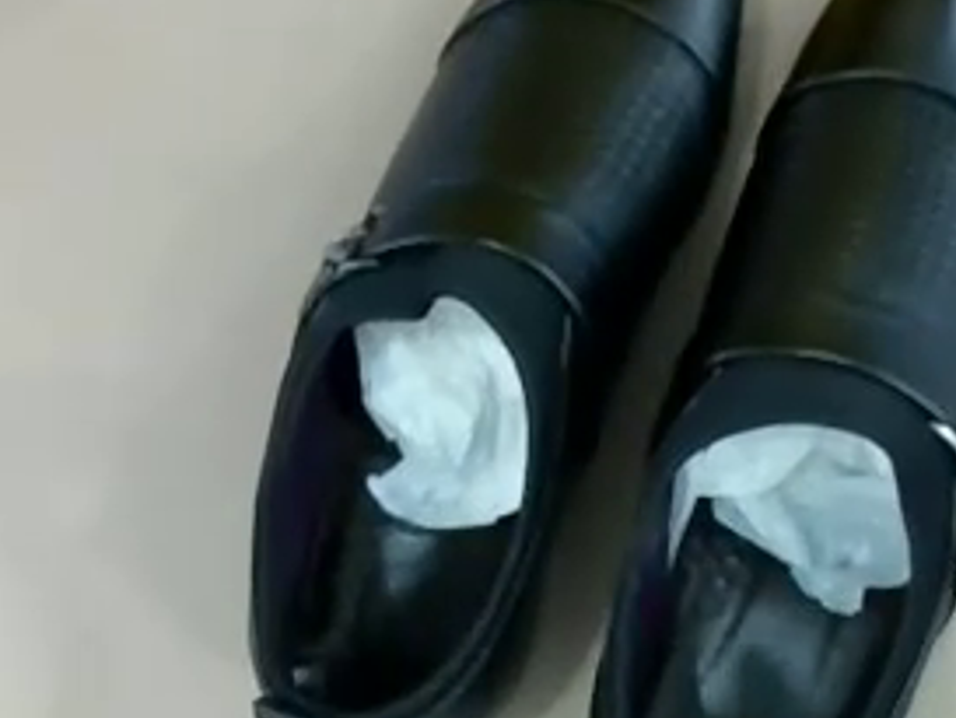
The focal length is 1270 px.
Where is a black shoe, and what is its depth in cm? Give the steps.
Pixel: (537, 197)
Edges: (349, 238), (625, 349)
Size in pixels = √((625 - 349)² + (349 - 238)²) = 297 px
Real size ≈ 7.1 cm
Distance from the camera = focal length × real size / size in pixels = 1270 × 7.1 / 297 = 30.4 cm
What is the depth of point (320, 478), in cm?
31.0
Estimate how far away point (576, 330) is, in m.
0.28
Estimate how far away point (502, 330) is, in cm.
27.5
